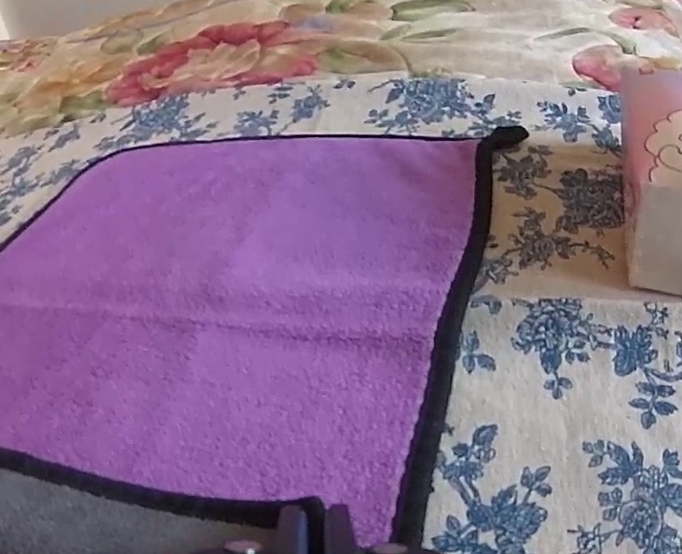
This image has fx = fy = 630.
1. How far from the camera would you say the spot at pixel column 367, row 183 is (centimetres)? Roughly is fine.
Estimated at 34cm.
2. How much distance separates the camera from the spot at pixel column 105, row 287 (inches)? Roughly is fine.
That's 12in.
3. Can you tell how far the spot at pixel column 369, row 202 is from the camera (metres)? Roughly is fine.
Estimated at 0.33m.
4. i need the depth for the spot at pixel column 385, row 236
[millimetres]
About 298mm.
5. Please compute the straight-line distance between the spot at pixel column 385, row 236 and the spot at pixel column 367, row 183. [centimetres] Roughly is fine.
6cm
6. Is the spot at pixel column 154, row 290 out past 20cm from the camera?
yes
